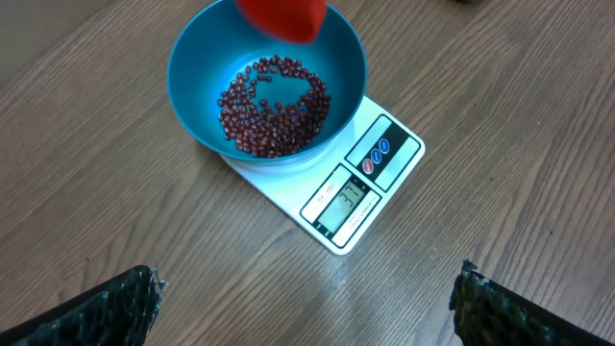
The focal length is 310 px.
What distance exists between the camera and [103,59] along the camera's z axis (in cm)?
38.3

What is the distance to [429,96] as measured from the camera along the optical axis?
0.36 meters

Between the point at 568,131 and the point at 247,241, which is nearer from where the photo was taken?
the point at 247,241

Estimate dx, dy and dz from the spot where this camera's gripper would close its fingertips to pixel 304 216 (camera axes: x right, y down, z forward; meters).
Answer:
(-0.004, 0.008, 0.209)

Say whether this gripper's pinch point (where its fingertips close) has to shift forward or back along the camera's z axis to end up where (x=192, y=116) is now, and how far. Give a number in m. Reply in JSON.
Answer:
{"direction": "forward", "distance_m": 0.179}

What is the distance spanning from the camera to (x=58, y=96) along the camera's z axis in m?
0.37

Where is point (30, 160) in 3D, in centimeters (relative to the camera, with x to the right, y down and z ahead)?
(-31.1, -1.4, 34.5)

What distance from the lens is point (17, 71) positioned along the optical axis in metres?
0.38

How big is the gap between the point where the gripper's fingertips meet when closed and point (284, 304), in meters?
0.23

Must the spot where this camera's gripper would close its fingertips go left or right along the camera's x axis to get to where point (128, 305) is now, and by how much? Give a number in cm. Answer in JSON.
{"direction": "left", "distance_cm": 4.7}

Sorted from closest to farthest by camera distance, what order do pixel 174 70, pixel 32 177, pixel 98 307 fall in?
pixel 98 307 → pixel 174 70 → pixel 32 177

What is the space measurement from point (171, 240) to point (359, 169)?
0.675 feet

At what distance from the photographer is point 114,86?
0.37 meters

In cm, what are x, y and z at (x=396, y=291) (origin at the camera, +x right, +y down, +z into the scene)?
(8.5, 11.5, 30.3)

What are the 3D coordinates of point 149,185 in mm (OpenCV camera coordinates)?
(-172, 12, 336)

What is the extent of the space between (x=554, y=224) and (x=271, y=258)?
11.65 inches

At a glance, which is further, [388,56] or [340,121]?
[388,56]

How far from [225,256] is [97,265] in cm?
12.9

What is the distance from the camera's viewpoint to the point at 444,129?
0.35 m

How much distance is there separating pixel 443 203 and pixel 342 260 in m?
0.12

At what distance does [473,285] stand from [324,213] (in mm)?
221

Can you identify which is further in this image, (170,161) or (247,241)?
(170,161)

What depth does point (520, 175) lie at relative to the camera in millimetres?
337

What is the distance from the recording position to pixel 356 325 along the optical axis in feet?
0.97

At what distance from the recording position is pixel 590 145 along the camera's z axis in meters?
0.35

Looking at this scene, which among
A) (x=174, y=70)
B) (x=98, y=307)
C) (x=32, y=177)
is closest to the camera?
(x=98, y=307)

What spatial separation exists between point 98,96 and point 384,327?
40.7 cm
